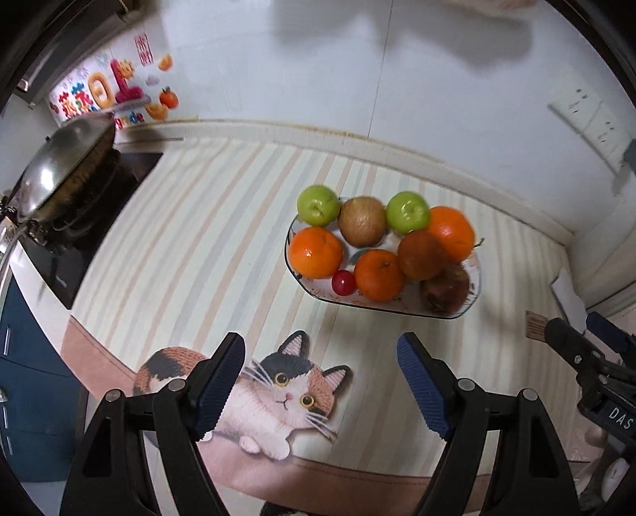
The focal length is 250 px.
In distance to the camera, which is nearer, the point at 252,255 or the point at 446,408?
the point at 446,408

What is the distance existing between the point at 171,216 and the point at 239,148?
19.6 cm

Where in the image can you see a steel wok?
[60,166]

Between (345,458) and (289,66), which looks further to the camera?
(289,66)

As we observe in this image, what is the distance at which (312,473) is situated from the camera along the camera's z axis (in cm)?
21.1

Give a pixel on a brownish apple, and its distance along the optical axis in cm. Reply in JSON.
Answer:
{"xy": [363, 220], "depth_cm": 28.6}

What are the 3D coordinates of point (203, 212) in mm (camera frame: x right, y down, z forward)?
(-193, -95, 363)

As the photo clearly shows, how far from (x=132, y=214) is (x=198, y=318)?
274 millimetres

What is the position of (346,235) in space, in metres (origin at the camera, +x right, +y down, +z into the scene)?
(0.033, -0.042, 0.303)

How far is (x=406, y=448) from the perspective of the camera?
0.23 meters

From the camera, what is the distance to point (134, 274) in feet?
1.02

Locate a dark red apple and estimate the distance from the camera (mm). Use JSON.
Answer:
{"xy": [445, 289], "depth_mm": 252}

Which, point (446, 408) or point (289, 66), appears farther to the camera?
point (289, 66)

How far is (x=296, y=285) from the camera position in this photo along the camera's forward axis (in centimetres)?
31.4

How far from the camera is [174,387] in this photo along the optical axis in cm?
6.9

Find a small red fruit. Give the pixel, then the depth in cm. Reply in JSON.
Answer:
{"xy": [344, 282], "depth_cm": 28.1}

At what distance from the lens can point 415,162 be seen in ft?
1.27

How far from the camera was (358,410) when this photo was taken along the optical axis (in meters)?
0.25

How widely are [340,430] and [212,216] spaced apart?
0.36m

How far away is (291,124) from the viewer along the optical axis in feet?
1.32

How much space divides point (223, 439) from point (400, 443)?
21.4cm

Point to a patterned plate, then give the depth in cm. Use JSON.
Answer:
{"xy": [381, 310], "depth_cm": 28.9}
